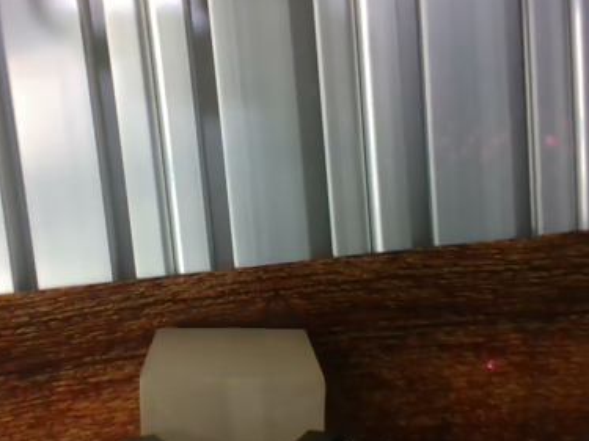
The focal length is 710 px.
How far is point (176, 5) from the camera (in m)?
0.272
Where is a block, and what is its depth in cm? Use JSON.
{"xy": [231, 380], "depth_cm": 19.6}
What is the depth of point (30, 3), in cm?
27.3
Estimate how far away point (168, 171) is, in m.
0.281
